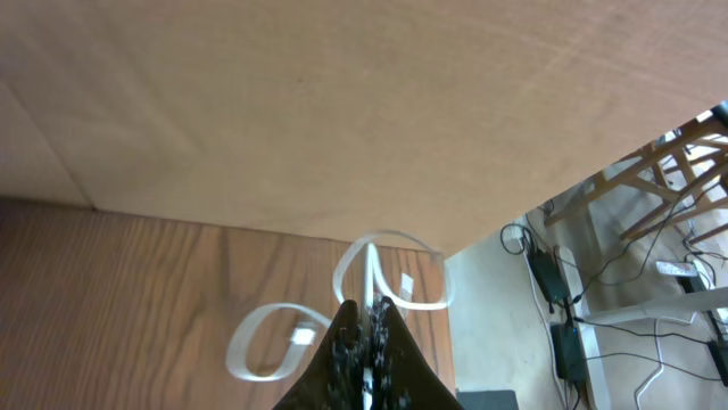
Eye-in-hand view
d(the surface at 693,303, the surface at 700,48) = 1.43 m
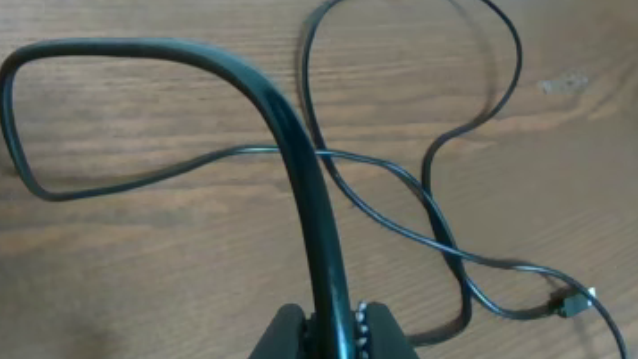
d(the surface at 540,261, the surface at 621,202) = 0.14 m
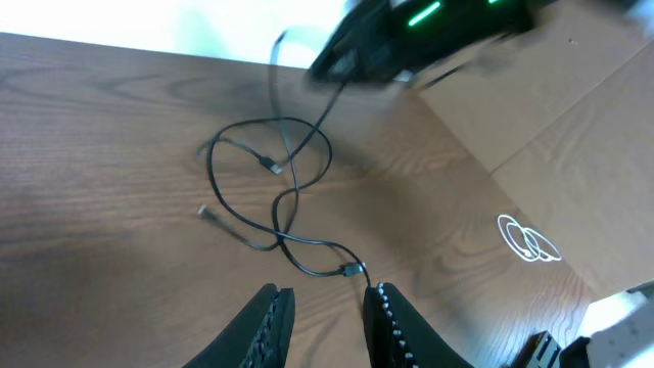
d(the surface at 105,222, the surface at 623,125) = 1.00 m
